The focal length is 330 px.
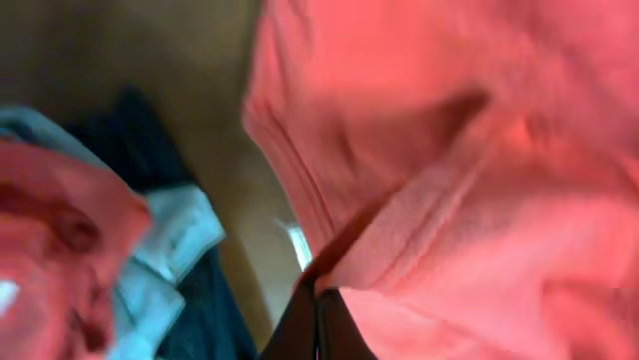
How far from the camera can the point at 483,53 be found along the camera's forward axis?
0.633 ft

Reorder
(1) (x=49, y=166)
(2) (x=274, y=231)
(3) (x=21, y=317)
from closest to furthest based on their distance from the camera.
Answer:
(3) (x=21, y=317), (1) (x=49, y=166), (2) (x=274, y=231)

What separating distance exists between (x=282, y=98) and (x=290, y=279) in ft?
0.411

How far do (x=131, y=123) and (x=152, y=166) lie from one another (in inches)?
1.29

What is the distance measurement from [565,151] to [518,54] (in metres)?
0.064

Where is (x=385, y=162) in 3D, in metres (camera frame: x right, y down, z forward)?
(0.040, -0.011, 0.201)

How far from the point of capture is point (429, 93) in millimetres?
201

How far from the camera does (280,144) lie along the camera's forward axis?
0.211m

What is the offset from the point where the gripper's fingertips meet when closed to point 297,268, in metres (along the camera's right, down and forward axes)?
(-0.016, 0.028, 0.134)

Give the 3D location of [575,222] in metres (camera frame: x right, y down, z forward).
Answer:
(0.143, 0.023, 0.180)

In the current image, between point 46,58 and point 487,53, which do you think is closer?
point 487,53

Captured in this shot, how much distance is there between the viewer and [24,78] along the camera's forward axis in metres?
0.257

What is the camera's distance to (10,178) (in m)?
0.172

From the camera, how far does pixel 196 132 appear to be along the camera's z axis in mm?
232

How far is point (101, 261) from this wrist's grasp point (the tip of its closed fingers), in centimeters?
13.2

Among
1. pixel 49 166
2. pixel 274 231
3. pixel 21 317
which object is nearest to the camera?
pixel 21 317

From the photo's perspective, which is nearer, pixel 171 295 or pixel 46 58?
pixel 171 295

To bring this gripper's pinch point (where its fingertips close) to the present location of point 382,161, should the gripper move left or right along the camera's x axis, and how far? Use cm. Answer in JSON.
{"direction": "right", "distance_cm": 3.9}

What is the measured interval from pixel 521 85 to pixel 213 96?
19.8 cm

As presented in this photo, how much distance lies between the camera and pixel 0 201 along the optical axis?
0.165 meters

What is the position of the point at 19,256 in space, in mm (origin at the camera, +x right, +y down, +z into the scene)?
(-152, 38, 161)

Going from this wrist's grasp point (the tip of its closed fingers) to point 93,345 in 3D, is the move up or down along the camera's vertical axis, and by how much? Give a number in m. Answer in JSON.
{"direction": "down", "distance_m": 0.049}

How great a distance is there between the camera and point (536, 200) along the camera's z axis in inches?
7.01

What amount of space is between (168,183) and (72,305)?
3.51 inches

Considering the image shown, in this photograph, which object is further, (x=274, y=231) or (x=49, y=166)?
(x=274, y=231)

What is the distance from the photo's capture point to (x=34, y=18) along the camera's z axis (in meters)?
0.248

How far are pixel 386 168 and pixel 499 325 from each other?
0.115 m
